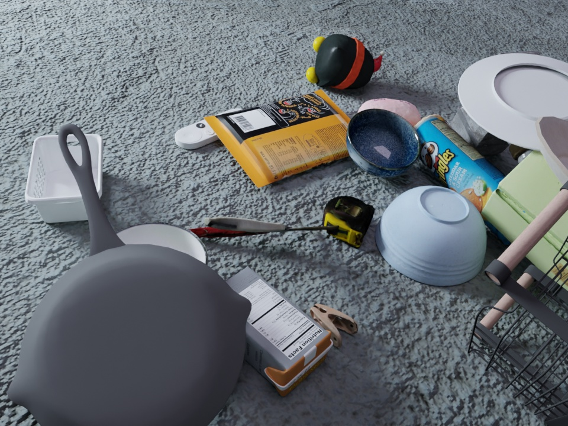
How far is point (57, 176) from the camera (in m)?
0.655
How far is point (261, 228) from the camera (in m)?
0.627
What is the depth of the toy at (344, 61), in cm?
98.3
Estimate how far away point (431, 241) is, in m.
0.673
